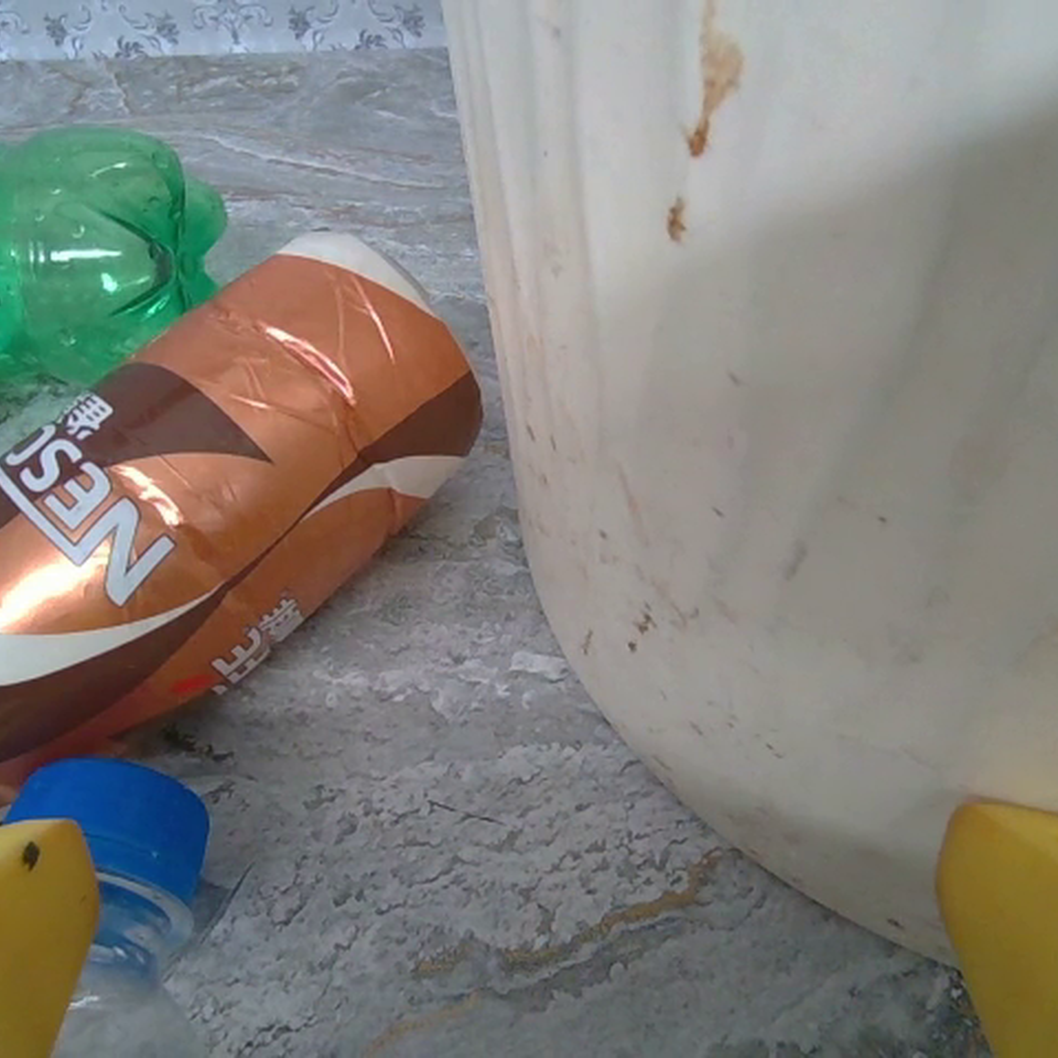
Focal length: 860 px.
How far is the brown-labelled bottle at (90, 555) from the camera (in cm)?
14.0
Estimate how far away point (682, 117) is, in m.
0.061
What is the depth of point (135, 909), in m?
0.124
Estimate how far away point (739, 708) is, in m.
0.112
